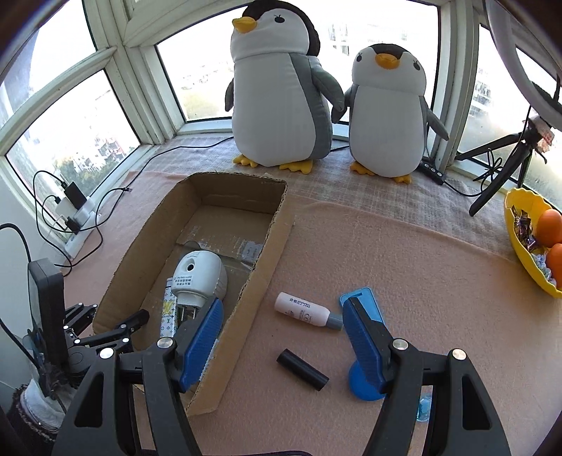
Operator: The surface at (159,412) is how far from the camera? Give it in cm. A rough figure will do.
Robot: From where the picture was taken, the surface at (159,412) is about 4 centimetres away.
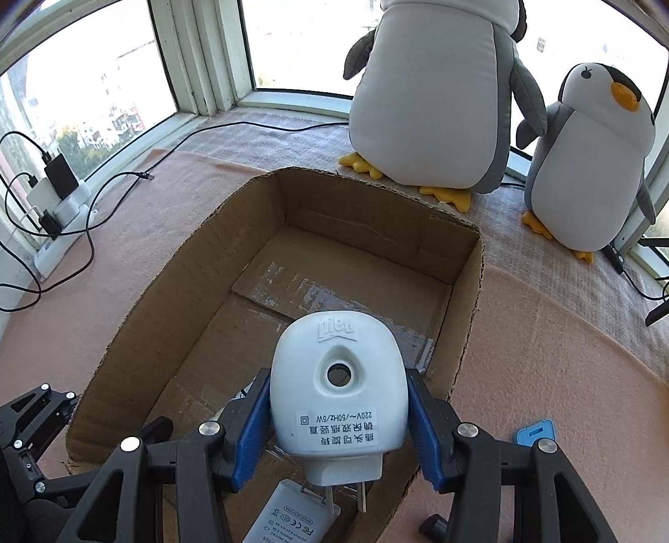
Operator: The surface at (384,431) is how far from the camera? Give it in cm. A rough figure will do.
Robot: From where the picture was taken, the surface at (384,431) is about 8 centimetres away.
